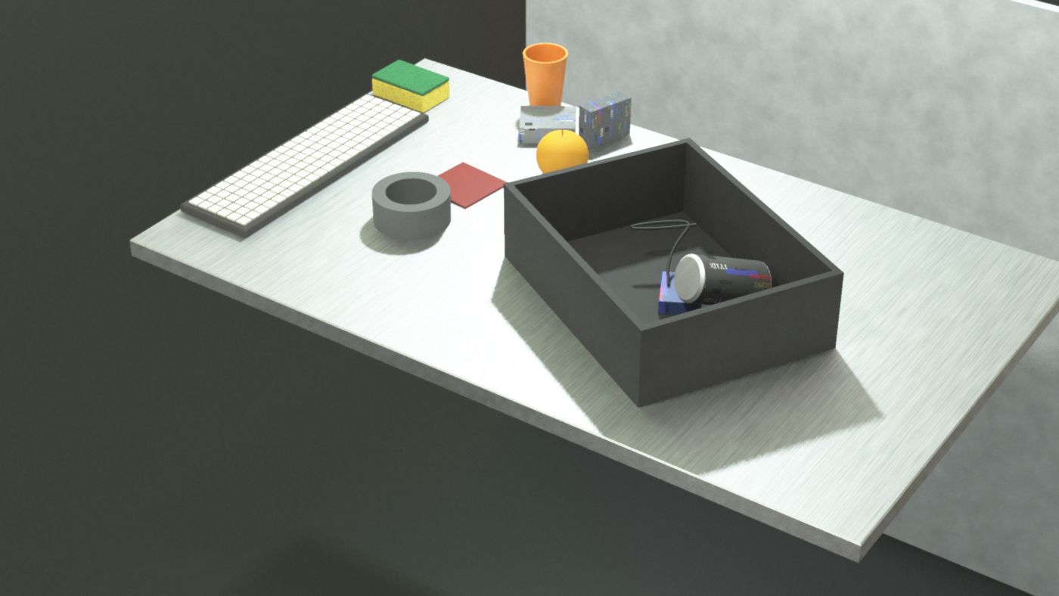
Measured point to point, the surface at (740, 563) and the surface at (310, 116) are 2.00m apart.
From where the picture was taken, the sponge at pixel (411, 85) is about 3.01m away.
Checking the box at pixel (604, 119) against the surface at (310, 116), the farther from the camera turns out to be the surface at (310, 116).
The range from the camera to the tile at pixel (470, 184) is 2.82m.
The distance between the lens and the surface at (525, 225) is 2.55m.
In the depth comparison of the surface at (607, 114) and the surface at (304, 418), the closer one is the surface at (607, 114).
